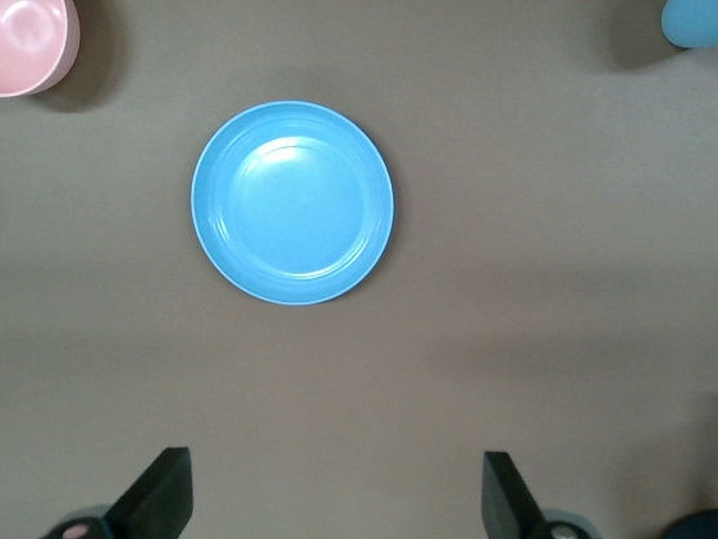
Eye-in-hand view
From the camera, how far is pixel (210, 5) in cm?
It's 47.9 cm away.
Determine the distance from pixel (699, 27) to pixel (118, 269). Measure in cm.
About 60.0 cm apart.
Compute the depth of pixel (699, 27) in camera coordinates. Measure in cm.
Pixel (699, 27) sits about 41.8 cm away.
